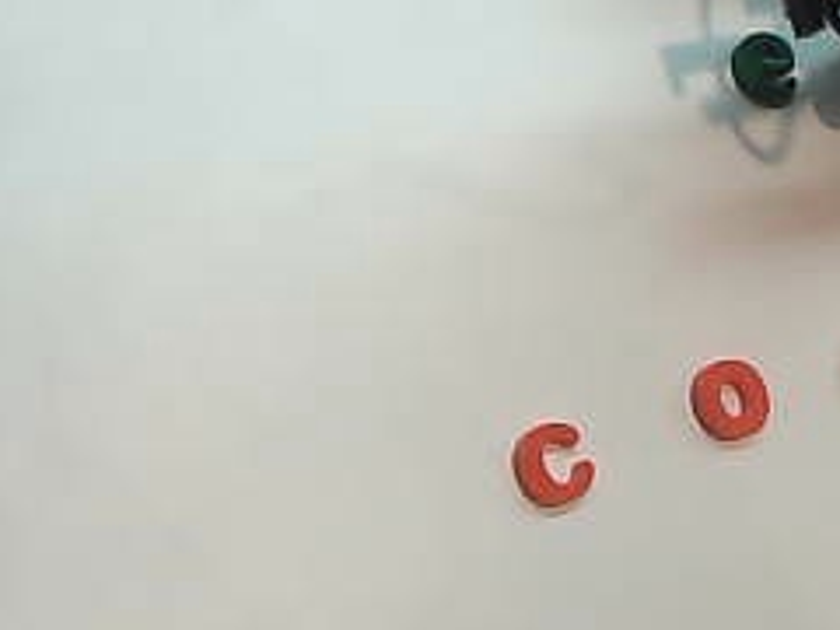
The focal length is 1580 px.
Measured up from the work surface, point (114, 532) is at 0.000 m.
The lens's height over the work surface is 0.435 m.
